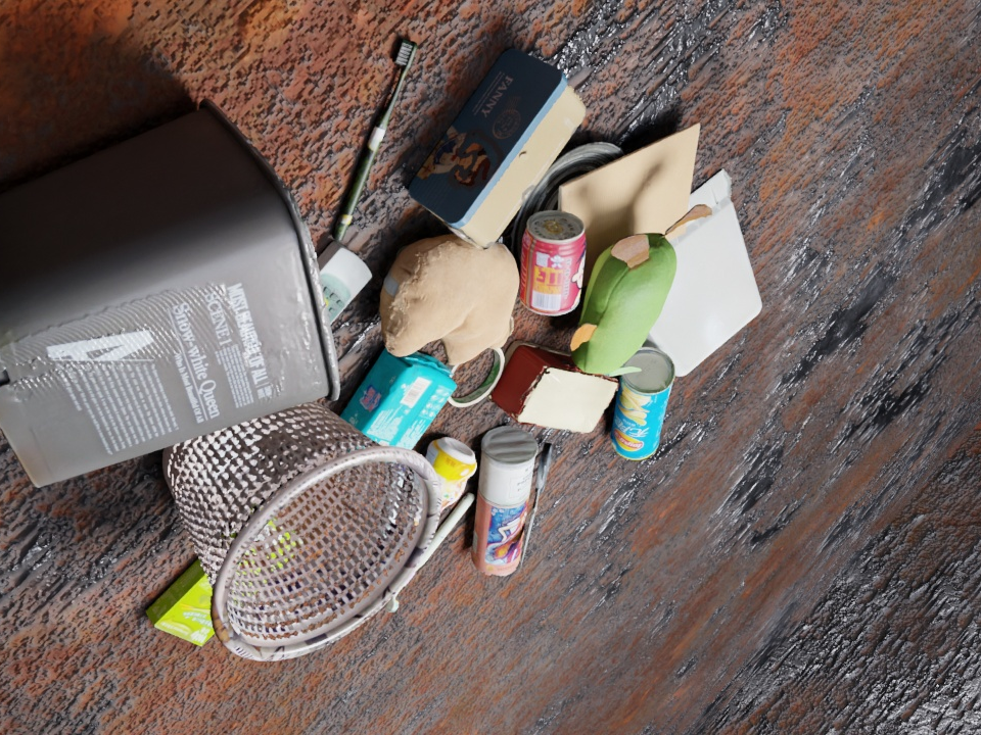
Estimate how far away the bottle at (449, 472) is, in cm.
111.5
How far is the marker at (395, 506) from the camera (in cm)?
111.4
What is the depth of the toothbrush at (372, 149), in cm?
81.8
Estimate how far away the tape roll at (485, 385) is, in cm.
108.4
